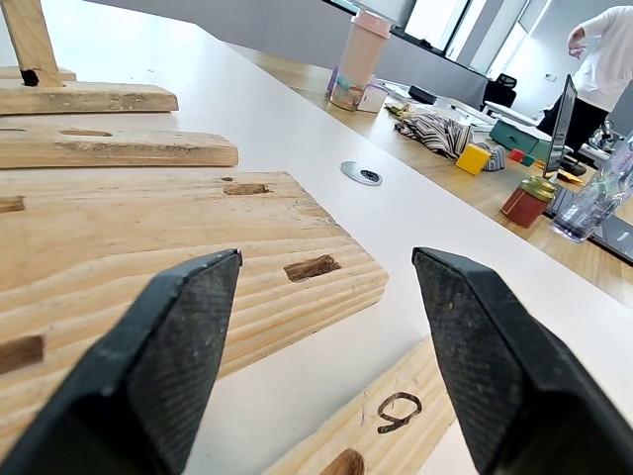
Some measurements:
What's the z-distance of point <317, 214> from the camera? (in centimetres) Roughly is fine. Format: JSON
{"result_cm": 23}
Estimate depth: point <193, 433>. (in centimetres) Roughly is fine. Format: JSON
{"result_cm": 7}
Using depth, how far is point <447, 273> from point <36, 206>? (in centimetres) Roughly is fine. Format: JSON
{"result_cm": 19}
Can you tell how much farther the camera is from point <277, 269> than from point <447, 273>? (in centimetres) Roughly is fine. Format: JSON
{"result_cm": 9}
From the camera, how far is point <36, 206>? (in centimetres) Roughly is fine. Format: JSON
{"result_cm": 15}
